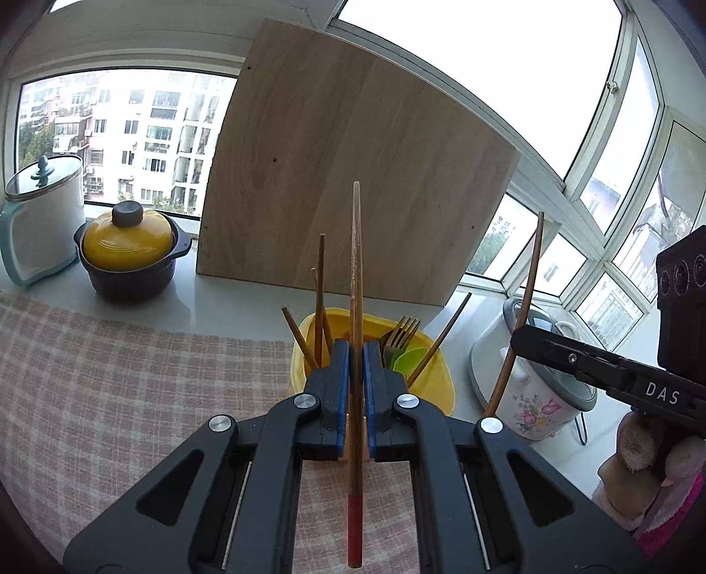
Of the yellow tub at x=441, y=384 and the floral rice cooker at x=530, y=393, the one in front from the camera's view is the yellow tub.
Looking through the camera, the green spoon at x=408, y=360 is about 0.27 metres away.
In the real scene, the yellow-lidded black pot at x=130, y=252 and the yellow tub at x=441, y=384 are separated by 0.39 metres, point to point.
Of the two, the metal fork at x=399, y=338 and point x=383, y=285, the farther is point x=383, y=285.
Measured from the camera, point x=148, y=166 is 0.37 metres away.
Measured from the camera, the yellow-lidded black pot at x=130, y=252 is 0.25 metres away.
